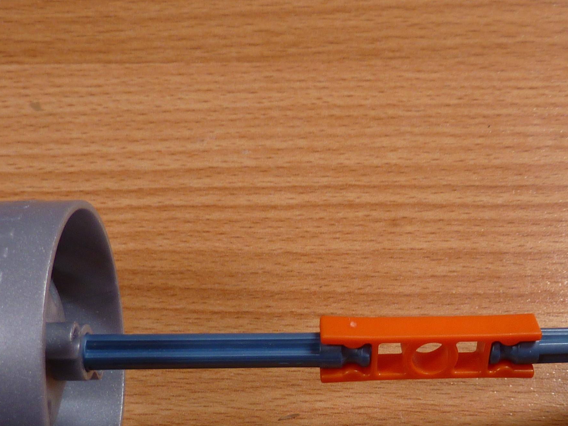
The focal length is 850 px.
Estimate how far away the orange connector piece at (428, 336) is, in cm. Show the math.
Opposite edges: (320, 341), (540, 338)
Actual size ≈ 3.8 cm
Size in pixels = √((540 - 320)² + (341 - 338)²) = 220 px
Distance from the camera = focal length × actual size / size in pixels = 850 × 3.8 / 220 = 14.7 cm
